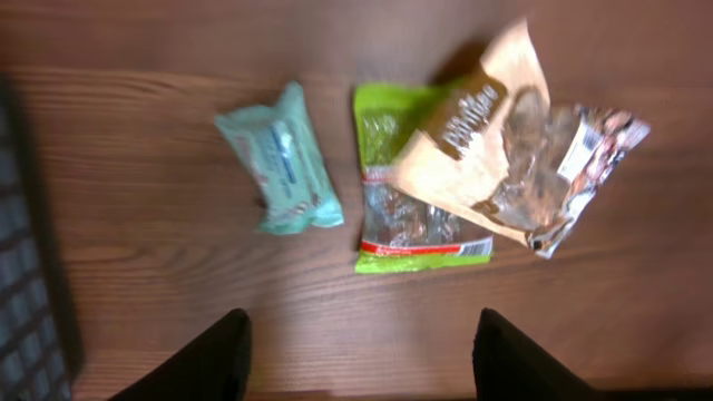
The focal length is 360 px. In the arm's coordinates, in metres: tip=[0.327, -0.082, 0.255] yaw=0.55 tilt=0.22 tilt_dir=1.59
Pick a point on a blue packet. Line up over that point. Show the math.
Blue packet: pixel (269, 133)
Going straight down, the gripper lands at: (327, 169)
Gap right in the picture ~ -0.047 m
Gap up in the picture ~ 0.034 m
Picture right, in the arm's axes = (cos(yaw), sin(yaw)) = (cos(0.55), sin(0.55)) = (0.853, 0.523)
Picture up, in the arm's axes = (-sin(yaw), cos(yaw)) = (-0.523, 0.853)
Move = gap right * picture right + gap up * picture up = -0.047 * (0.853, 0.523) + 0.034 * (-0.523, 0.853) = (-0.058, 0.004) m
Target = tip + move = (0.327, -0.082) + (-0.058, 0.004) = (0.269, -0.078) m
Length of the move = sqrt((-0.058)**2 + 0.004**2) = 0.058 m
Lined up to begin with (within 0.02 m)? 0.058 >= 0.02, so no
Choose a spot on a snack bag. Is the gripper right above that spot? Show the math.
Snack bag: pixel (508, 159)
Going straight down, the gripper lands at: (327, 169)
Gap right in the picture ~ 0.159 m
Gap up in the picture ~ 0.010 m
Picture right, in the arm's axes = (cos(yaw), sin(yaw)) = (cos(0.55), sin(0.55)) = (0.853, 0.523)
Picture up, in the arm's axes = (-sin(yaw), cos(yaw)) = (-0.523, 0.853)
Move = gap right * picture right + gap up * picture up = 0.159 * (0.853, 0.523) + 0.010 * (-0.523, 0.853) = (0.130, 0.092) m
Target = tip + move = (0.327, -0.082) + (0.130, 0.092) = (0.457, 0.010) m
Length of the move = sqrt(0.130**2 + 0.092**2) = 0.159 m
Lined up (within 0.02 m)? 0.159 >= 0.02, so no
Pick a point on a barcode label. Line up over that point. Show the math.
Barcode label: pixel (587, 138)
Going straight down, the gripper lands at: (327, 169)
Gap right in the picture ~ 0.235 m
Gap up in the picture ~ 0.029 m
Picture right, in the arm's axes = (cos(yaw), sin(yaw)) = (cos(0.55), sin(0.55)) = (0.853, 0.523)
Picture up, in the arm's axes = (-sin(yaw), cos(yaw)) = (-0.523, 0.853)
Move = gap right * picture right + gap up * picture up = 0.235 * (0.853, 0.523) + 0.029 * (-0.523, 0.853) = (0.185, 0.148) m
Target = tip + move = (0.327, -0.082) + (0.185, 0.148) = (0.512, 0.066) m
Length of the move = sqrt(0.185**2 + 0.148**2) = 0.237 m
Lined up to begin with (within 0.02 m)? 0.237 >= 0.02, so no
